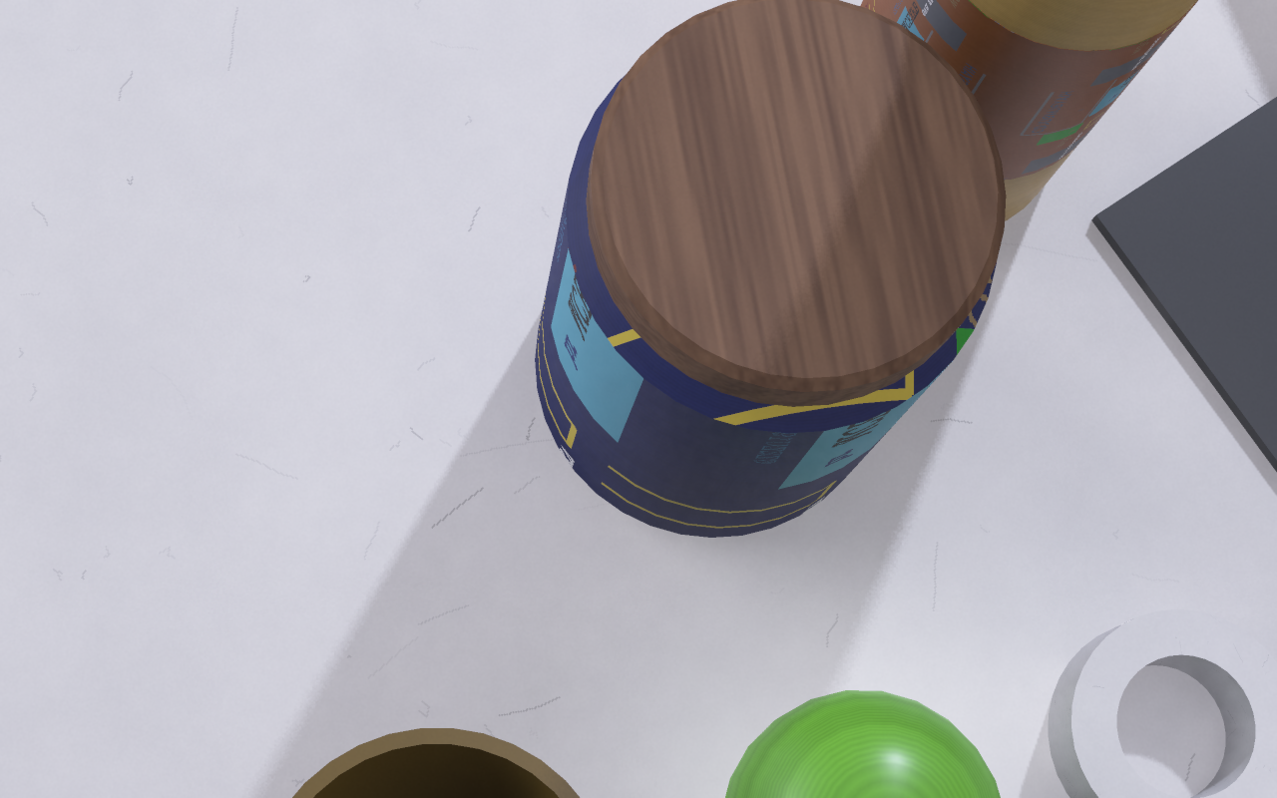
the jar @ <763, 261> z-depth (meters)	0.39
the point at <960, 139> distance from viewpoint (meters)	0.40
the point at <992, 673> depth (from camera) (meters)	0.52
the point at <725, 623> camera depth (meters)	0.51
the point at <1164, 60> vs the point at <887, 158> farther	point at <1164, 60>
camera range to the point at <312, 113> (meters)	0.53
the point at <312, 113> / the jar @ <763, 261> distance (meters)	0.18
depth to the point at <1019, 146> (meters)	0.48
